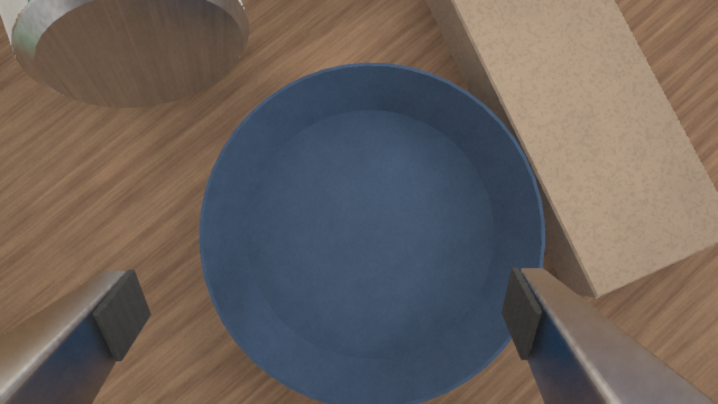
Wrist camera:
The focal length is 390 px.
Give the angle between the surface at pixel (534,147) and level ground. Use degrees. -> 0
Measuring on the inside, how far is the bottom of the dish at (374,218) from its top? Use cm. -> 2.2
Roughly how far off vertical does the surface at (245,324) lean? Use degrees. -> 23
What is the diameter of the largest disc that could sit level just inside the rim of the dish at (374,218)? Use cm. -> 12.5
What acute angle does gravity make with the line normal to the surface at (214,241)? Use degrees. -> 67
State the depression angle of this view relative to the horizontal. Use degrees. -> 84
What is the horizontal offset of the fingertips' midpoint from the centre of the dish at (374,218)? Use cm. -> 2.3
